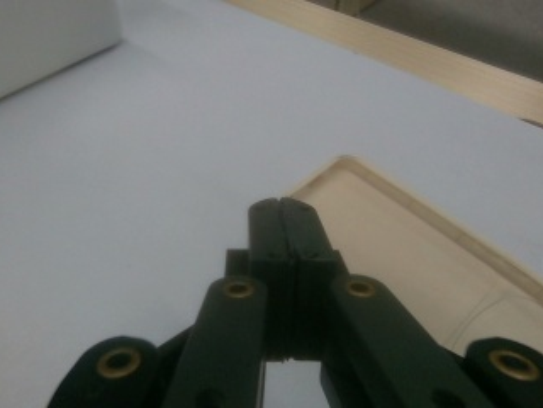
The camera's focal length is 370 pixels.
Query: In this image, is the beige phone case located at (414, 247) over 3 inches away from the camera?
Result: yes
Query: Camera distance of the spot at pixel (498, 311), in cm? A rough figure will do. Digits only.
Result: 18
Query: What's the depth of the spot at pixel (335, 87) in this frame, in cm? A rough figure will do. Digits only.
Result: 30
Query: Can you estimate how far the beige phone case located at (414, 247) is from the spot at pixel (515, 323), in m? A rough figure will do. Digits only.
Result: 0.05
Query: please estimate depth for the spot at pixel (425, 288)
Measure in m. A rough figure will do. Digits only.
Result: 0.19
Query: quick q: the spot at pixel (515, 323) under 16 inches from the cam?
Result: yes
